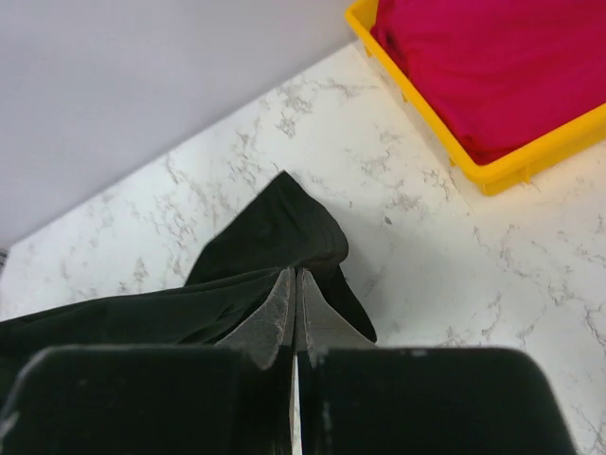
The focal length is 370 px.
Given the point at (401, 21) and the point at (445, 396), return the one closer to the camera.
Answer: The point at (445, 396) is the nearer one.
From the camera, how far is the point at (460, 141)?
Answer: About 36.3 centimeters from the camera.
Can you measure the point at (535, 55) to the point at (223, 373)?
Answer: About 45.3 centimeters, straight-line.
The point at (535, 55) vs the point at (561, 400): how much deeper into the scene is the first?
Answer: Roughly 9.3 centimeters.
